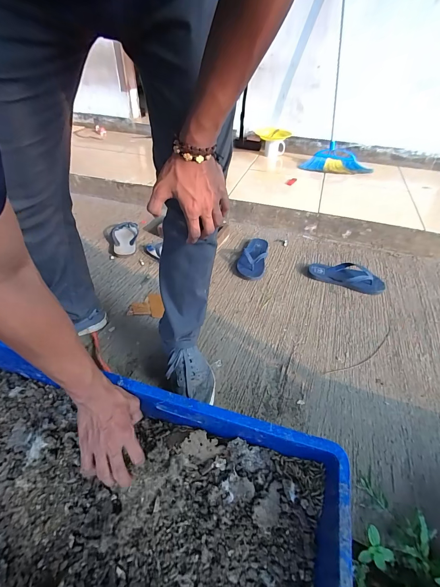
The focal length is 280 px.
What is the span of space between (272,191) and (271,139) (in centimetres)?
29.9

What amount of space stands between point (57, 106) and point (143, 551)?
692mm

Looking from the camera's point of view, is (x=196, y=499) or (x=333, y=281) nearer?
(x=196, y=499)

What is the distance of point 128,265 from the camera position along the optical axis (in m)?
1.057

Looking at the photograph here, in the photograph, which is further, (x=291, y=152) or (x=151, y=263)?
(x=291, y=152)

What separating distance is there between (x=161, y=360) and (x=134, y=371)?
0.244ft

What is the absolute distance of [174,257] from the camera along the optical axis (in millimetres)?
571

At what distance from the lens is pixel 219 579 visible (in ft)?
1.293

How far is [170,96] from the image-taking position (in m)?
0.402

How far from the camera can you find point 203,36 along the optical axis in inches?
14.73

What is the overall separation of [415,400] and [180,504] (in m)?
0.596

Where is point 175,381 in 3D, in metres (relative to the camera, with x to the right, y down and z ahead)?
(-0.105, 0.208, 0.663)

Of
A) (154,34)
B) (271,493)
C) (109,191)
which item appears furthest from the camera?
(109,191)

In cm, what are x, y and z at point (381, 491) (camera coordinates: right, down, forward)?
(31.5, 38.7, 54.5)

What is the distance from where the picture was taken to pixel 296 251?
1.143 m

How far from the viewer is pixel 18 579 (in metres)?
0.395

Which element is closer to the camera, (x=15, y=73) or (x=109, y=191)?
(x=15, y=73)

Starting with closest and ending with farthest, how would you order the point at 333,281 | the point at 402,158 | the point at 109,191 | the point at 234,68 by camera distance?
the point at 234,68 → the point at 333,281 → the point at 109,191 → the point at 402,158

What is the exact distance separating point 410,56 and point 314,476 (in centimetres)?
190.4

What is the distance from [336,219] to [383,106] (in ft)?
2.961

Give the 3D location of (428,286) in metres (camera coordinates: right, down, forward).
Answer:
(0.756, -0.024, 1.011)

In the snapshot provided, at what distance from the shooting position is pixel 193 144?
0.388 metres

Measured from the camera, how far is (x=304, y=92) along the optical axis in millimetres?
1565
